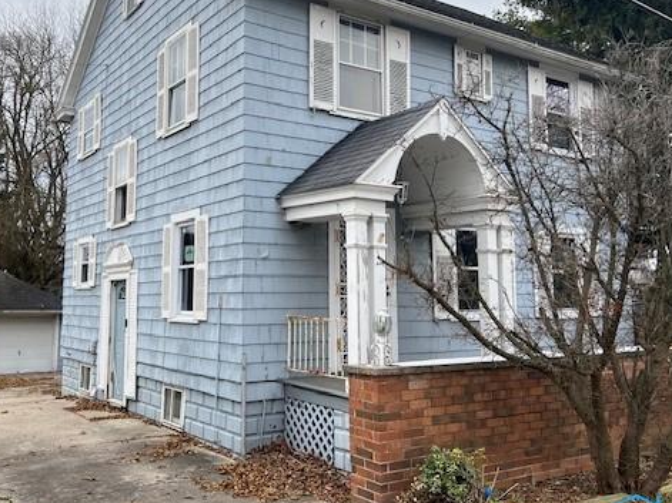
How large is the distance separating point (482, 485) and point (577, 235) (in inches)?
100

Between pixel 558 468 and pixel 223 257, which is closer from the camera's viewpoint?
pixel 558 468

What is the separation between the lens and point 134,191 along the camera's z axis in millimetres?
11650

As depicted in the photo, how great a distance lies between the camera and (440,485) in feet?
18.2

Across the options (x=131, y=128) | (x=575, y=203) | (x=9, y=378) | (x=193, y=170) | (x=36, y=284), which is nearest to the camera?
(x=575, y=203)

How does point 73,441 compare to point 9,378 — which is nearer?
point 73,441

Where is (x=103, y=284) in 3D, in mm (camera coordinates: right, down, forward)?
(-4557, 641, 12736)

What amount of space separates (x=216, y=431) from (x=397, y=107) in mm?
5283

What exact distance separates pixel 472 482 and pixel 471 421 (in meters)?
0.81

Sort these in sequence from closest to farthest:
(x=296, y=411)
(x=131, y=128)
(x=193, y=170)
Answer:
(x=296, y=411) → (x=193, y=170) → (x=131, y=128)

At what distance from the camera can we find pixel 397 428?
5840mm

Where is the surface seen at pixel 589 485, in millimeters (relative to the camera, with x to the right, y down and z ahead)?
(2481, 2286, 6722)

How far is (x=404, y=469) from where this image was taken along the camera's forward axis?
19.3ft

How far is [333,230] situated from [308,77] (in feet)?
6.99

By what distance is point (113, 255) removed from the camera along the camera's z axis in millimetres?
12272

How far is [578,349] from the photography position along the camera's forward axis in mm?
5871

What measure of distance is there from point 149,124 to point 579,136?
24.2 ft

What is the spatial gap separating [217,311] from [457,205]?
3473 mm

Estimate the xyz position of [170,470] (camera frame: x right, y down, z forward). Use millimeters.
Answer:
(-1879, 2483, 7505)

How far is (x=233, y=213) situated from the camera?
27.8ft

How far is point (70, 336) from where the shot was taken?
1444 centimetres

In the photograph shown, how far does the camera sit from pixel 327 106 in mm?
9074
